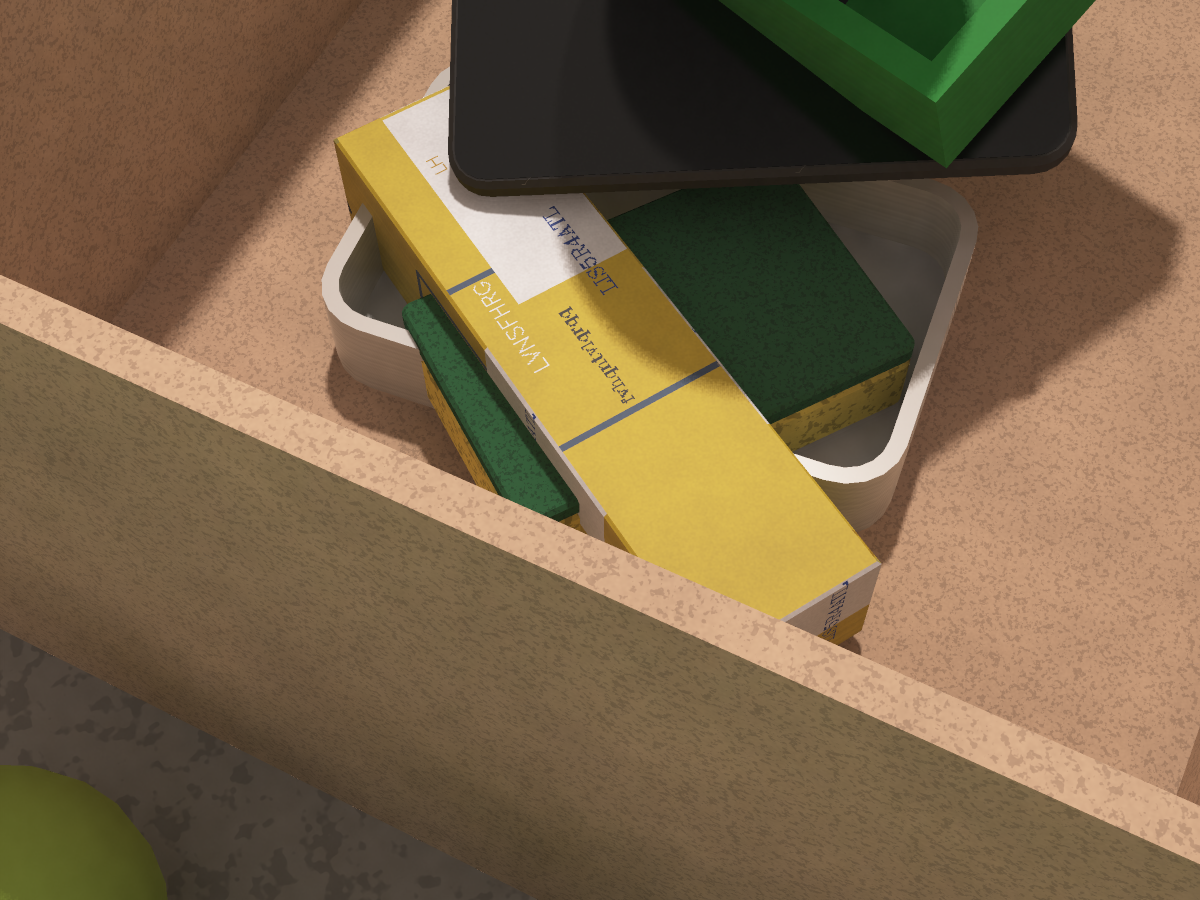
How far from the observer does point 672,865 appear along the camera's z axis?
0.966 ft

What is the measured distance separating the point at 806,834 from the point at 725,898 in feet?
0.17

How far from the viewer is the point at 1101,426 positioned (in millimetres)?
419

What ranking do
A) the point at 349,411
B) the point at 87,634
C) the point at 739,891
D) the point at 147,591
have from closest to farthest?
the point at 739,891, the point at 147,591, the point at 87,634, the point at 349,411

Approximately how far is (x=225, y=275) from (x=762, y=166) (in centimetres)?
14.9

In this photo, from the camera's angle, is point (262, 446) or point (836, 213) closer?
point (262, 446)

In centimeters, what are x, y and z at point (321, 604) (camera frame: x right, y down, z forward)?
(-4.5, 2.5, 26.9)

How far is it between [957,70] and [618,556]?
18.3 cm

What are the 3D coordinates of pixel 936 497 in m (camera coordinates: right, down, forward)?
(0.082, 0.012, 0.409)

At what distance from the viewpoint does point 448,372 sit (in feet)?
1.29

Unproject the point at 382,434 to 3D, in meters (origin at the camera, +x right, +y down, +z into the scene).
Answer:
(-0.055, -0.004, 0.420)

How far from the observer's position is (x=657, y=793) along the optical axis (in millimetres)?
266

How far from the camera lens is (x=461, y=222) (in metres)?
0.40

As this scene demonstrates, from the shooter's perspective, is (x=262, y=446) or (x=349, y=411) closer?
(x=262, y=446)

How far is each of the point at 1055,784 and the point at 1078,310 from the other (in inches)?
10.20

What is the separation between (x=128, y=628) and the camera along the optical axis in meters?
0.34

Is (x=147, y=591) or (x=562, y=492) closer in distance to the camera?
(x=147, y=591)

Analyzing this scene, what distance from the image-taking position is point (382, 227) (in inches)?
16.44

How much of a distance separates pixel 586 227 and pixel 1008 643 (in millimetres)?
140

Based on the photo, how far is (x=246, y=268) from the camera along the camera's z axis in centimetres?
44.6

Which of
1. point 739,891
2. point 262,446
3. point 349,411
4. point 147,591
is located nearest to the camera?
point 262,446

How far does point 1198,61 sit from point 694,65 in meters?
0.17

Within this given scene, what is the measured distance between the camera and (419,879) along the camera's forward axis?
1.200ft
